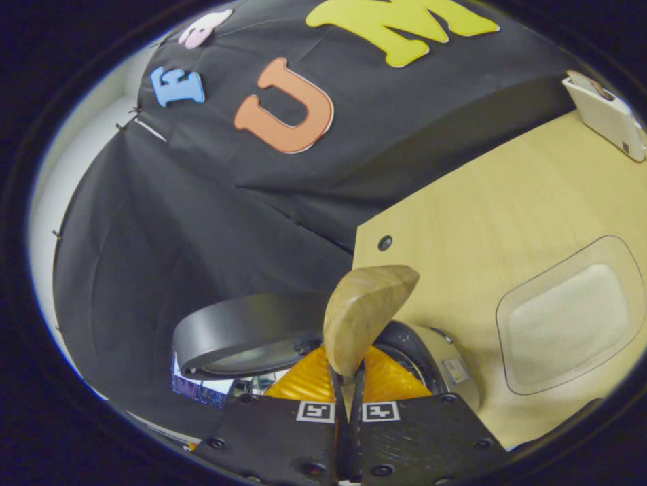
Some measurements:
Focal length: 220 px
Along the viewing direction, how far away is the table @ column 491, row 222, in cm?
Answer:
37.6 centimeters
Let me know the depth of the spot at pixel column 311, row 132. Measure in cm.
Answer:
59.2 centimeters
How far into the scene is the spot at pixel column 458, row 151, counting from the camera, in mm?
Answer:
490 millimeters
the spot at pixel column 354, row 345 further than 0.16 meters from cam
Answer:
no
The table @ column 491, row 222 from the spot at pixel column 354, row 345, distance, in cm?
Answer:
45.6 centimeters
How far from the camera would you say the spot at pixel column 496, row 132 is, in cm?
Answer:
37.4 centimeters
